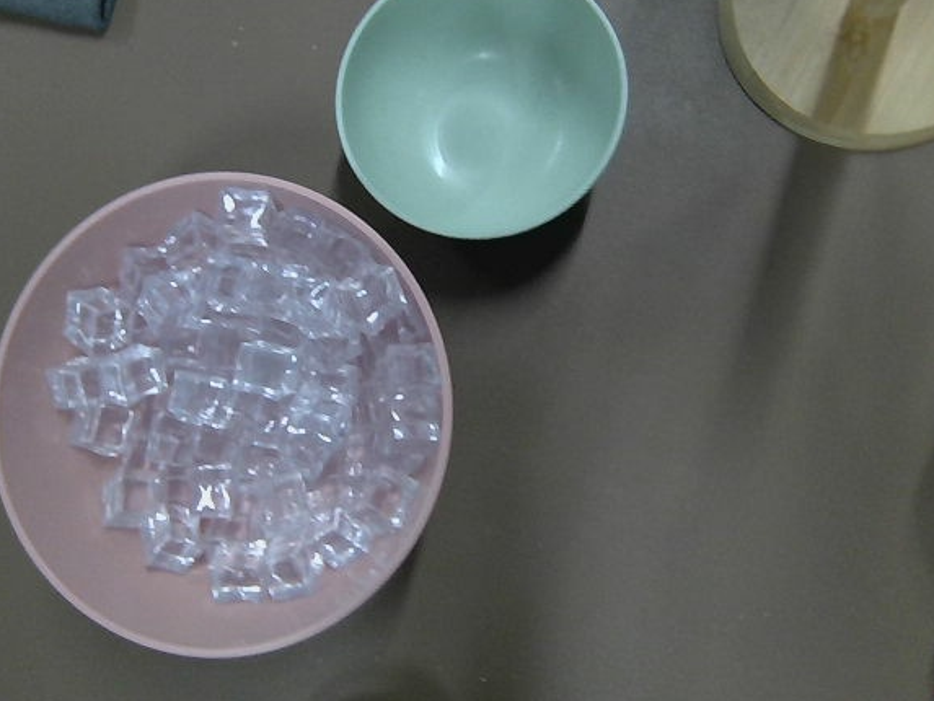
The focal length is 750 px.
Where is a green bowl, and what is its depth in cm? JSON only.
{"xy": [483, 72], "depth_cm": 40.2}
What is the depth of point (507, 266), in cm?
40.0
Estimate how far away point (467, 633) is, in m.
0.387
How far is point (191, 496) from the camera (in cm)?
36.1
